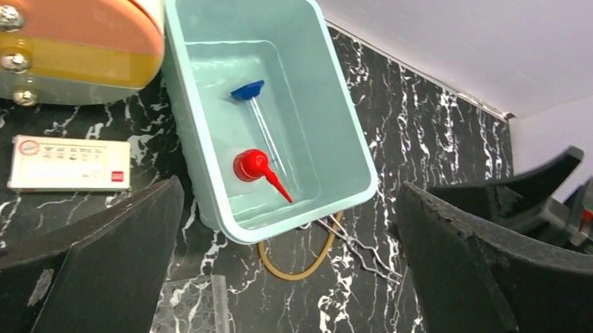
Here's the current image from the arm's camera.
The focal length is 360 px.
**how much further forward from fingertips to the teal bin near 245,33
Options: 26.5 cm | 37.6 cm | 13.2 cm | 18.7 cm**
37.6 cm

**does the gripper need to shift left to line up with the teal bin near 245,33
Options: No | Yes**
Yes

